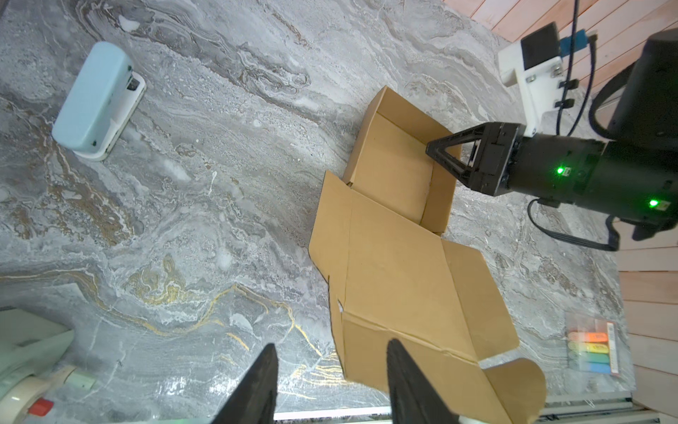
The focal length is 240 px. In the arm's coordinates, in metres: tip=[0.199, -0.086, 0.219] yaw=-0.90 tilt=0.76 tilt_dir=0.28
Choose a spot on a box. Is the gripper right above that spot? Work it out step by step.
Box: at (413, 289)
Spot straight below the gripper: (274, 300)
Offset right in the picture: about 0.124 m
Offset up in the picture: about 0.015 m
Picture right, in the arm's axes = (cos(yaw), sin(yaw)) = (cos(-0.90), sin(-0.90)) = (0.622, -0.783)
Picture up, in the arm's axes = (-sin(yaw), cos(yaw)) = (0.783, 0.622)
Move = offset right * picture right + offset up * picture up = 0.124 * (0.622, -0.783) + 0.015 * (0.783, 0.622) = (0.089, -0.088) m
Goal = tip + move = (0.199, -0.086) + (0.089, -0.088) = (0.288, -0.174) m
Length of the move = sqrt(0.089^2 + (-0.088)^2) = 0.125 m
Lined up (within 0.02 m)? 0.125 >= 0.02, so no
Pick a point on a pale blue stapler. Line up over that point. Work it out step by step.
Pale blue stapler: at (107, 90)
Spot straight below the gripper: (274, 300)
Offset right in the picture: about -0.172 m
Offset up in the picture: about 0.192 m
Picture right, in the arm's axes = (cos(yaw), sin(yaw)) = (cos(-0.90), sin(-0.90)) = (0.622, -0.783)
Picture up, in the arm's axes = (-sin(yaw), cos(yaw)) = (0.783, 0.622)
Move = offset right * picture right + offset up * picture up = -0.172 * (0.622, -0.783) + 0.192 * (0.783, 0.622) = (0.043, 0.254) m
Goal = tip + move = (0.199, -0.086) + (0.043, 0.254) = (0.242, 0.168) m
Length of the move = sqrt(0.043^2 + 0.254^2) = 0.258 m
Lined up already (within 0.02 m)? 0.258 >= 0.02, so no
